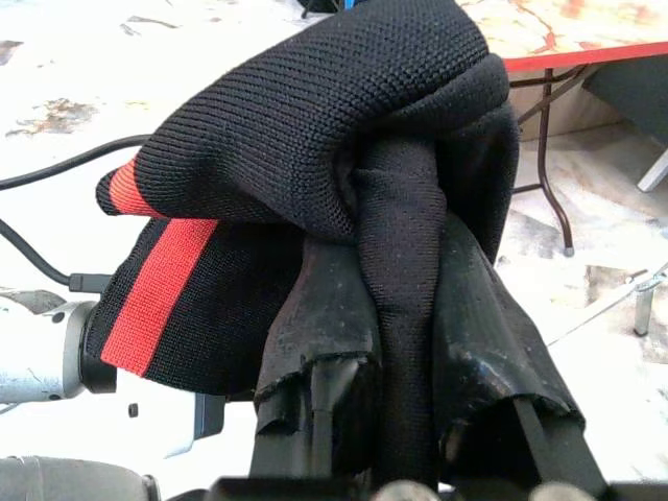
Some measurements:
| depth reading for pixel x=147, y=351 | 118 mm |
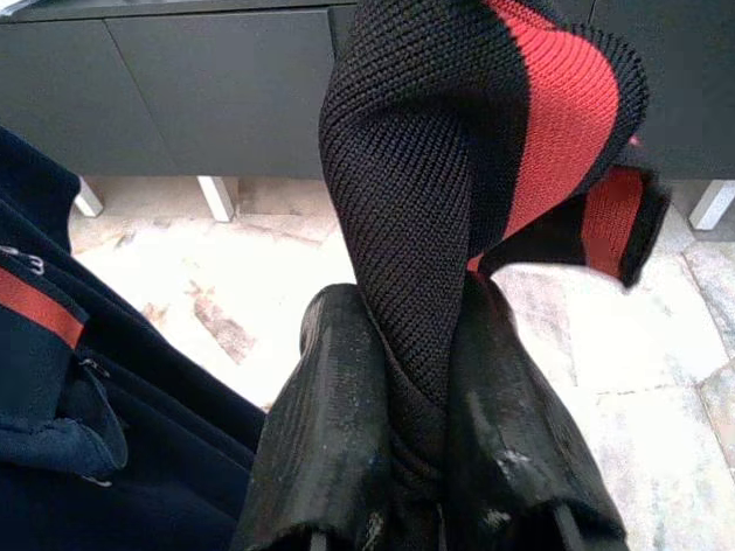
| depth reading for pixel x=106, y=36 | 767 mm |
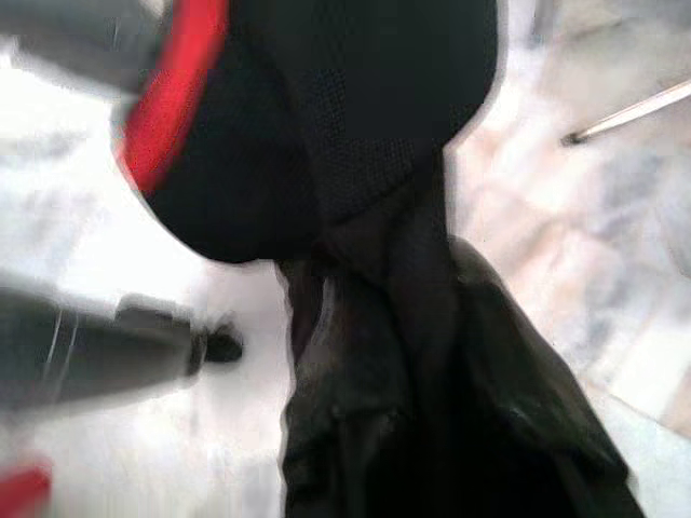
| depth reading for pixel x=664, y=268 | 872 mm |
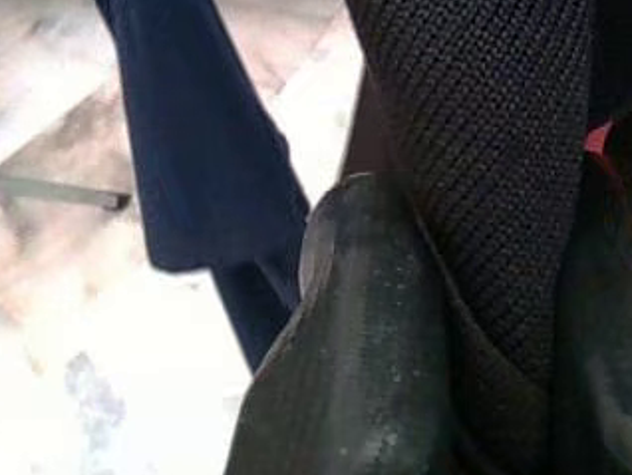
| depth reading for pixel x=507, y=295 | 66 mm |
